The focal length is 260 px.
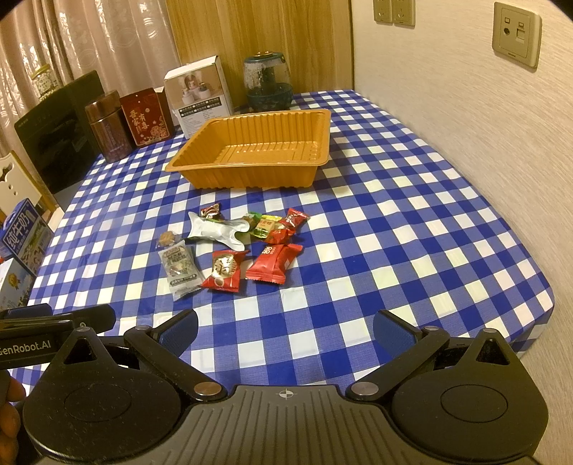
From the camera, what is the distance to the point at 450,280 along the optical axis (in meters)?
0.28

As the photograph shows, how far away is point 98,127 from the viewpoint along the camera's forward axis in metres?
0.55

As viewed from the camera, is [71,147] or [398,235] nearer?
[398,235]

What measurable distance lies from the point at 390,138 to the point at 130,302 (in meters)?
0.58

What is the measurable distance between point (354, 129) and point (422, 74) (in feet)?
0.69

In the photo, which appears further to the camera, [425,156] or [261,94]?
[261,94]

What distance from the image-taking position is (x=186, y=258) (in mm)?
341

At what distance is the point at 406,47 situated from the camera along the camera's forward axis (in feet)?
1.39

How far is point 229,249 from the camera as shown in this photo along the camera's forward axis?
36.5cm

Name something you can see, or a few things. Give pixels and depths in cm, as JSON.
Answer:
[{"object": "wrapped snacks", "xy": [229, 243], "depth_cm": 35.7}]

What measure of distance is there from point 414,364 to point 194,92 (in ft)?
2.26

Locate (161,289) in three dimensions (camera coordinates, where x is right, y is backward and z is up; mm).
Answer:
(-169, -333, -57)

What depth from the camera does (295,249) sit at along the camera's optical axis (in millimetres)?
339

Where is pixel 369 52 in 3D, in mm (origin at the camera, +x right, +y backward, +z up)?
(231, -573, 543)

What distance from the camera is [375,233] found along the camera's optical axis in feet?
1.15

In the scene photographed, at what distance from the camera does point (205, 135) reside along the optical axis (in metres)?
0.52

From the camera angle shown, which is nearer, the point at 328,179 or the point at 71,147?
the point at 328,179

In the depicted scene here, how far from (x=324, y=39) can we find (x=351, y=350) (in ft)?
2.65
